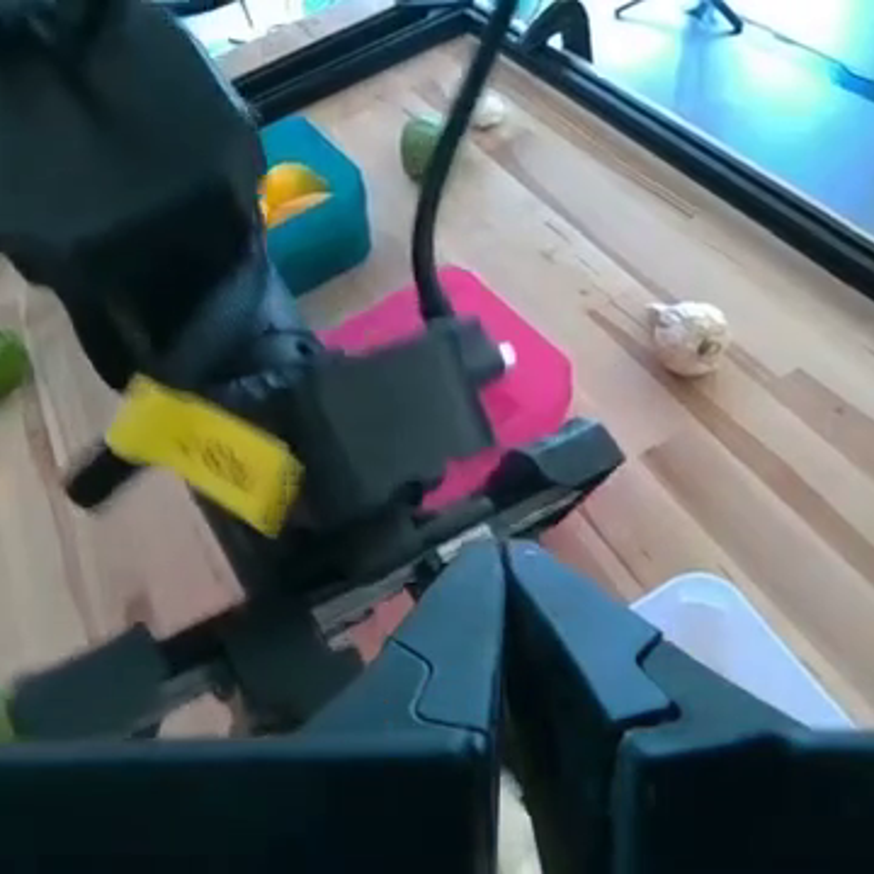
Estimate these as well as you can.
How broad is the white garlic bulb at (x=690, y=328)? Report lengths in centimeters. 4.3 cm
